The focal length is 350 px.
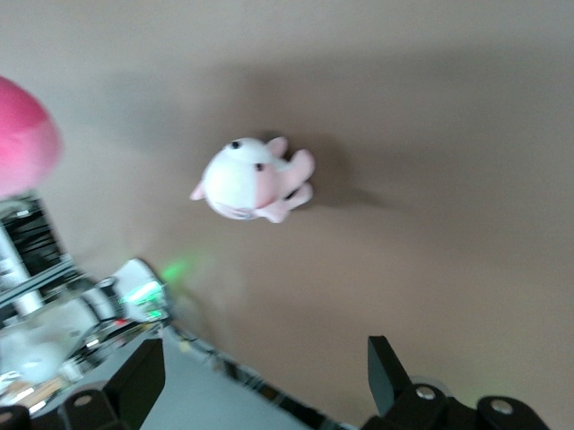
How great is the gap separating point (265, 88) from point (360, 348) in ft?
1.68

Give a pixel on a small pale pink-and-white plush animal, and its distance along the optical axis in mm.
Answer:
[255, 179], 453 mm

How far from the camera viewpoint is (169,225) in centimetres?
89.3

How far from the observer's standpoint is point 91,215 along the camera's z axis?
3.816 ft

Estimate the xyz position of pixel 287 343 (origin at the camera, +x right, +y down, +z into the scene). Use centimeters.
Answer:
(-0.4, 30.0, 81.5)

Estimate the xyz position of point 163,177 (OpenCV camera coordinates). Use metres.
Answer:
(-0.295, -0.091, 0.815)

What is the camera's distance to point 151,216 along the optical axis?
3.045ft

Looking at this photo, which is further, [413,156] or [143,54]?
[143,54]

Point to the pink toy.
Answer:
[22,143]

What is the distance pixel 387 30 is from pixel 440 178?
0.640 feet

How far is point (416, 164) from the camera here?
46.1cm

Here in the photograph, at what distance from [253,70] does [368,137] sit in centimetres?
21.4

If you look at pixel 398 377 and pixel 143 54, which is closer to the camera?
pixel 398 377

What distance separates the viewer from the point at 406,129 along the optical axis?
0.45m

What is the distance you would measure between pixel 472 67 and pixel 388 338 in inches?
17.89

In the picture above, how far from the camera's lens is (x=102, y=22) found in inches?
27.66

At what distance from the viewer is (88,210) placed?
3.820 feet

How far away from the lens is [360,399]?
74.6cm

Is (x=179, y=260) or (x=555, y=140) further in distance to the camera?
(x=179, y=260)
